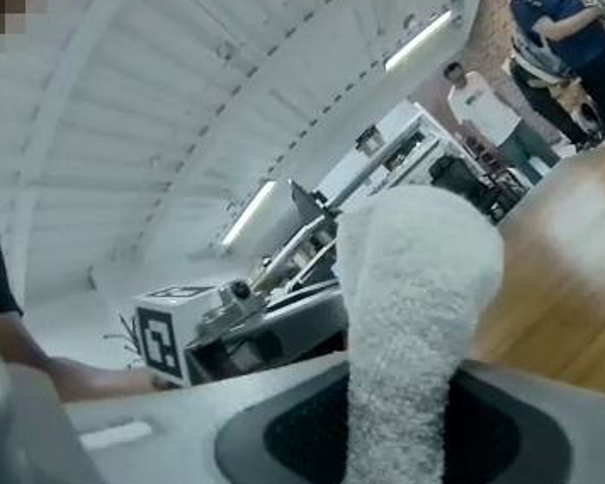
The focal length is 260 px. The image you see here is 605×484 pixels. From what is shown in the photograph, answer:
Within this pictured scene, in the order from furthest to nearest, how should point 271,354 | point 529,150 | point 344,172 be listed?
point 344,172 → point 529,150 → point 271,354

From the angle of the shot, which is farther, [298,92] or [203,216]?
[203,216]

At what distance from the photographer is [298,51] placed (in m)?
2.164

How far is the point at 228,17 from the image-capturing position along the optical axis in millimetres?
1656

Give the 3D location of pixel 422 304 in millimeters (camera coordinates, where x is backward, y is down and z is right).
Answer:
(-68, 19, 34)

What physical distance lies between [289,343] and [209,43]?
7.829 ft

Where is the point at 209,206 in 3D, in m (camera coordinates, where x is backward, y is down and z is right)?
(-3.688, -0.472, -1.285)

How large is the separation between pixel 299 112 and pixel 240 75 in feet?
3.939

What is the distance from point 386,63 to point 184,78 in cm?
222.4

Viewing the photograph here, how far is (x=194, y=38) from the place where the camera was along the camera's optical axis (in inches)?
65.82

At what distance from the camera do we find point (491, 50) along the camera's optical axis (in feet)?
8.747

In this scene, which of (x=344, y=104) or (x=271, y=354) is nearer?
(x=271, y=354)

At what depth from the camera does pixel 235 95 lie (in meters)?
2.415

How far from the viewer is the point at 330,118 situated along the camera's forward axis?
3655 millimetres

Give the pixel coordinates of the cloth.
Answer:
(405, 335)

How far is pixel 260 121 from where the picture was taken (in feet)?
9.765

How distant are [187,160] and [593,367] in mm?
3128

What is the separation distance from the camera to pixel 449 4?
2592 millimetres
